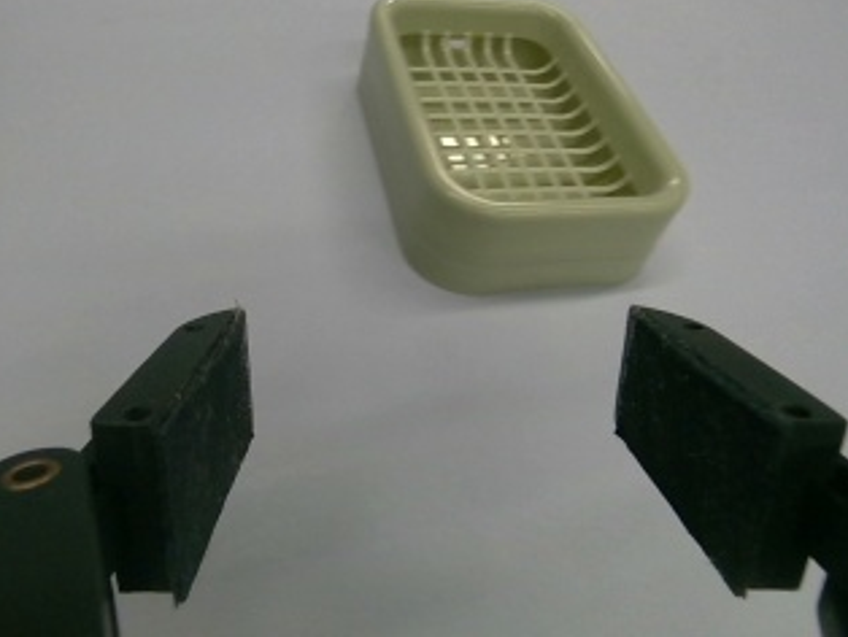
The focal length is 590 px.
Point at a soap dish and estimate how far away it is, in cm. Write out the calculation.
Pixel: (519, 144)
Opposite edges: (371, 143), (665, 143)
Size in the image = 665 - 371 = 294 px
Physical size ~ 9.8 cm
Depth = focal length * physical size / size in the image = 590 * 9.8 / 294 = 19.7 cm
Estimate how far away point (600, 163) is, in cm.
20.5
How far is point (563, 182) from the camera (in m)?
0.199
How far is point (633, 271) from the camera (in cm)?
19.1
